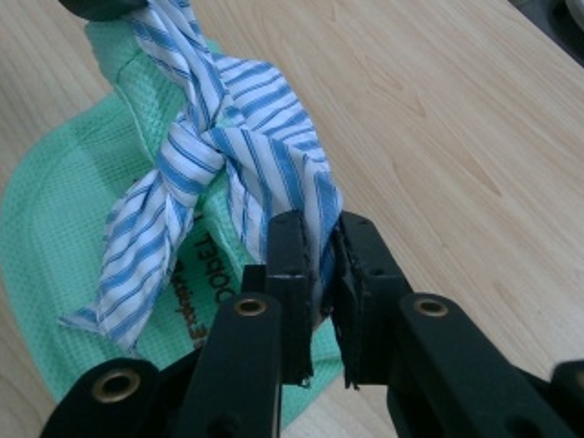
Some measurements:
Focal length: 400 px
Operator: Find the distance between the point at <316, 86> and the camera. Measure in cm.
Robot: 25.8 centimeters
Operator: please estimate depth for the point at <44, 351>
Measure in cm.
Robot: 15.5 centimeters
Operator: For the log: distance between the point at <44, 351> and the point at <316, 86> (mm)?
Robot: 207 millimeters
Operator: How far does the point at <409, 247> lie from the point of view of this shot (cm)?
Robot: 22.3 centimeters
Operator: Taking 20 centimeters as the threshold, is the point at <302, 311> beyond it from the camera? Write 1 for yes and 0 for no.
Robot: 0
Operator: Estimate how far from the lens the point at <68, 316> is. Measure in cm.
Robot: 16.0 centimeters
